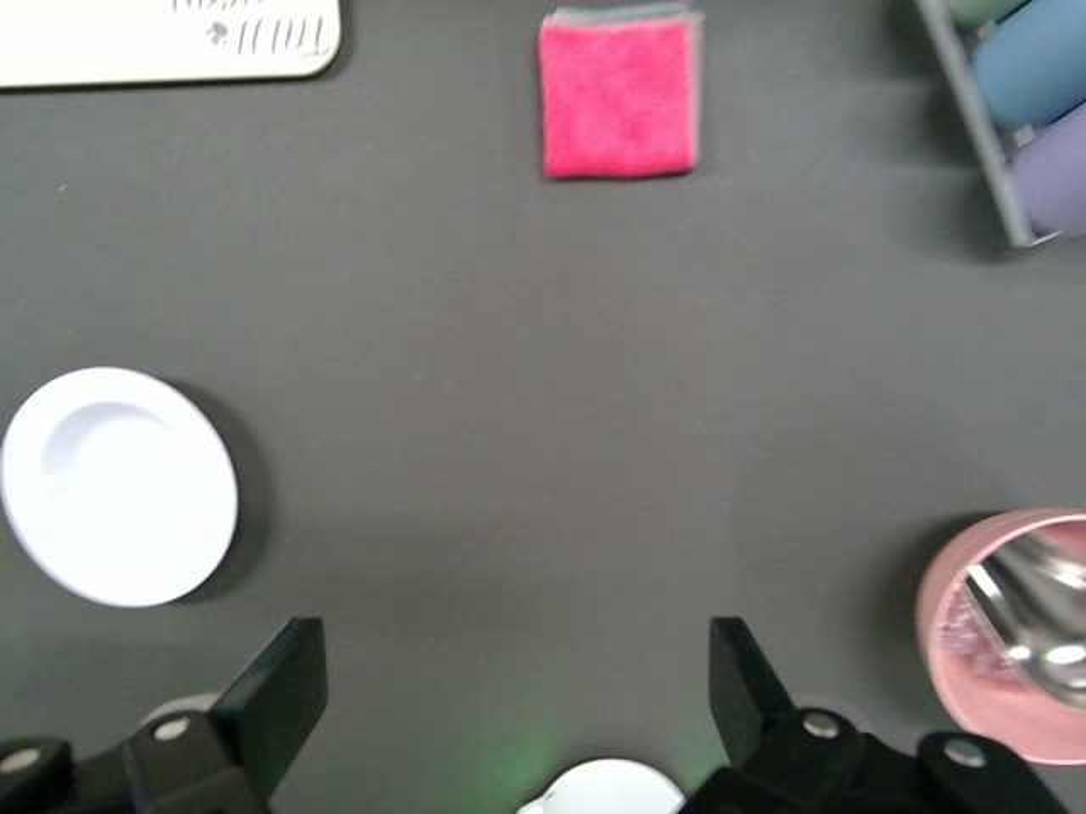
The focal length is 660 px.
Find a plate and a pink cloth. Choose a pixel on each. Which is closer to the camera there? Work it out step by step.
Plate: pixel (119, 484), depth ~ 61.1 cm
Pink cloth: pixel (620, 80), depth ~ 50.6 cm
Depths: 50.6 < 61.1
Closer: pink cloth
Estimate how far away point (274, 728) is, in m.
0.124
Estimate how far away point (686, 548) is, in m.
0.582
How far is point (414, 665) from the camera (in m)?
0.625
